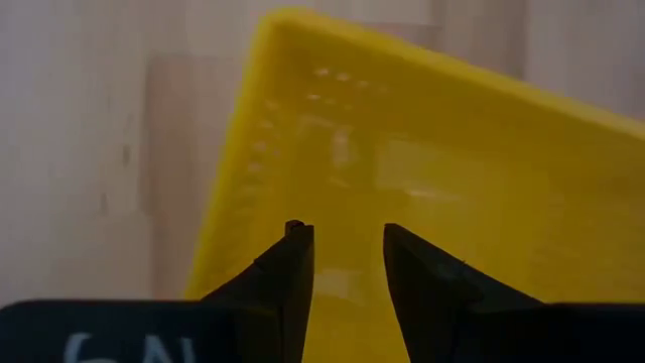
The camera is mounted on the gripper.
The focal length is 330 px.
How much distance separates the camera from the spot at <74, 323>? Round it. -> 3 cm.
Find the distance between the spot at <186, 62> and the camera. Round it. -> 15 cm.
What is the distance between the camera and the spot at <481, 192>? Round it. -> 16 cm.
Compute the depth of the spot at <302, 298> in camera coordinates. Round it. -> 8 cm.
